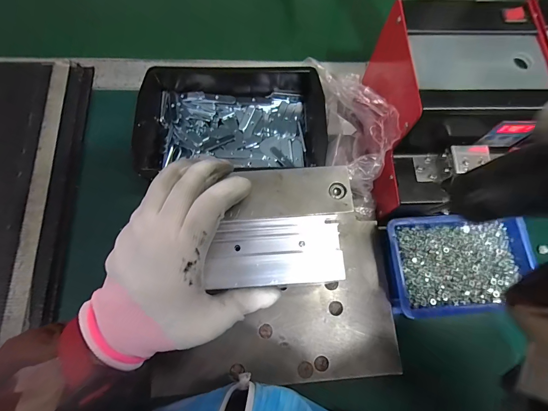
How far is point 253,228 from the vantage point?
23.5cm

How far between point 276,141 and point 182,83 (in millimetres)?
138

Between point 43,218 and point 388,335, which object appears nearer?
point 388,335

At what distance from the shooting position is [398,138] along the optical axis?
0.27 metres

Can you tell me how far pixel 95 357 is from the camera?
197 mm

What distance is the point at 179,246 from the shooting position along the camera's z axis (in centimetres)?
19.8

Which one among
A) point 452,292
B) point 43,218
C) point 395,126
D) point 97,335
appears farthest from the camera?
point 43,218

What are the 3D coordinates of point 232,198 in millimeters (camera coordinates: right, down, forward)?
(-29, -5, 213)

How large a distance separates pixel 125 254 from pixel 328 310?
202 mm

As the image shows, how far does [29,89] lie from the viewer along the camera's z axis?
387mm

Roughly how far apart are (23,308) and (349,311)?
1.124 feet

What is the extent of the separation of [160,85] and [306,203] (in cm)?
24.8

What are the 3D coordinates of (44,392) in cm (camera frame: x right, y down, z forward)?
(-14.1, 11.5, 19.0)

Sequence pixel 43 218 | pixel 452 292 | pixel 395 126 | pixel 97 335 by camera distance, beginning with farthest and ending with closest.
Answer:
pixel 43 218 → pixel 452 292 → pixel 395 126 → pixel 97 335

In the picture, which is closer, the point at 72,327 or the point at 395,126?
the point at 72,327

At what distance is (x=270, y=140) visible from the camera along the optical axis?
0.38 m

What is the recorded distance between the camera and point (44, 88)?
40.0cm

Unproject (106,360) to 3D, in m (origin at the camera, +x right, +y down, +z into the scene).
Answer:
(-0.106, 0.099, 0.197)

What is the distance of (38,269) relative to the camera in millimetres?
341

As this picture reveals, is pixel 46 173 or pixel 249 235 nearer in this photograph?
pixel 249 235

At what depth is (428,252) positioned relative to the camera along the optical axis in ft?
1.05

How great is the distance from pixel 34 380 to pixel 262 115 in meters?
0.33
